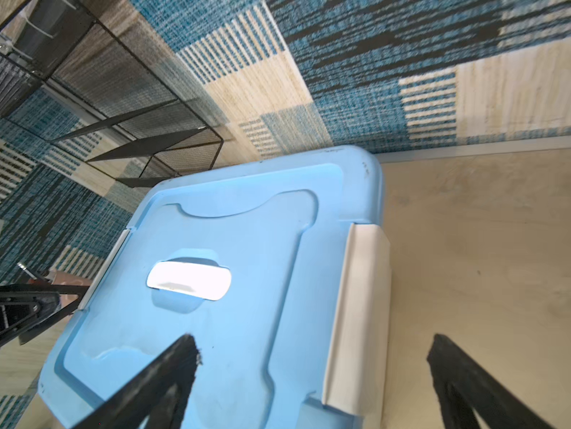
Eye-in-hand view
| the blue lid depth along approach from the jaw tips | 122mm |
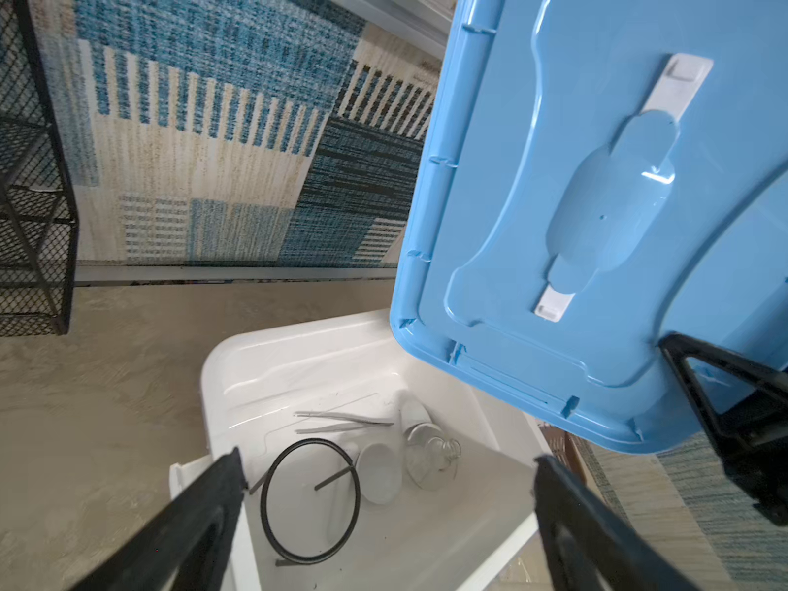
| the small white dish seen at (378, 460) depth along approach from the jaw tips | 223mm |
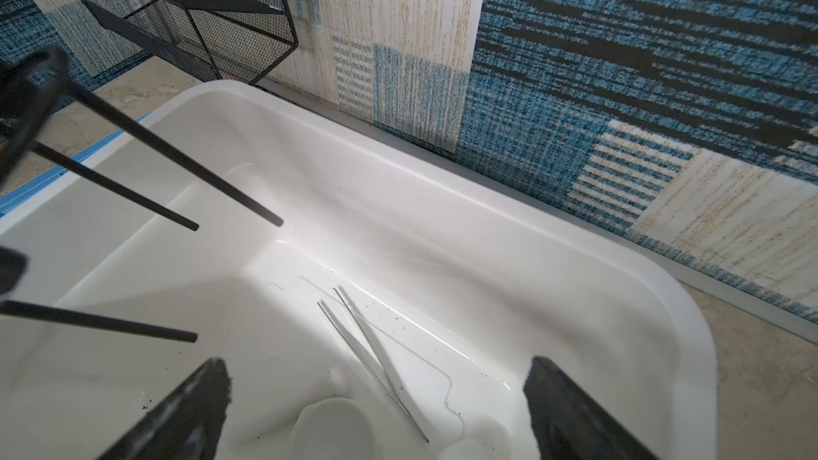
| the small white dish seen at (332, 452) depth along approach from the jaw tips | 70mm |
